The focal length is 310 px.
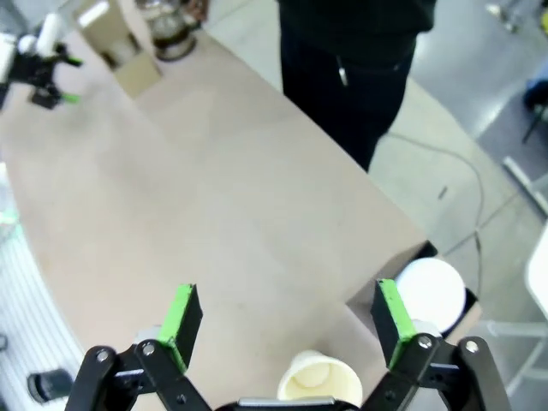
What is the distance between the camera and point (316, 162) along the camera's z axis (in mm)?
541

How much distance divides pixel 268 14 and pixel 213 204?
1835 millimetres

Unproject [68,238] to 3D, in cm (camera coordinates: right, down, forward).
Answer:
(-40.1, 5.1, 51.6)

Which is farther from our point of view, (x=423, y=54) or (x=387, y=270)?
(x=423, y=54)

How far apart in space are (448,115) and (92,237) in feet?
5.997

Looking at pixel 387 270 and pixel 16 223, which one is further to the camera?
pixel 16 223

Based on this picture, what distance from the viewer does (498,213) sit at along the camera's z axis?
1.391 metres

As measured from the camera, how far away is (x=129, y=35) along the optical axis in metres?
0.544

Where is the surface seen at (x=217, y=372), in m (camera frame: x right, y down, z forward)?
(-0.089, 0.254, 0.445)

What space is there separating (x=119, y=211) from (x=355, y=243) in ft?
1.384

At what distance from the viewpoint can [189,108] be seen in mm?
582

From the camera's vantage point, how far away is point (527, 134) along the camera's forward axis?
4.935 ft

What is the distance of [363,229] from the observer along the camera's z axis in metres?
0.504

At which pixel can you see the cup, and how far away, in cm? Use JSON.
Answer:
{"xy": [316, 377], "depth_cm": 43.5}

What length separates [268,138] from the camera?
55.6 cm

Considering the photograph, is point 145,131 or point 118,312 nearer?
point 118,312

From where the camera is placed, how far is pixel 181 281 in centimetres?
48.9

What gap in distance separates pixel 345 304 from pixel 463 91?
1832 mm
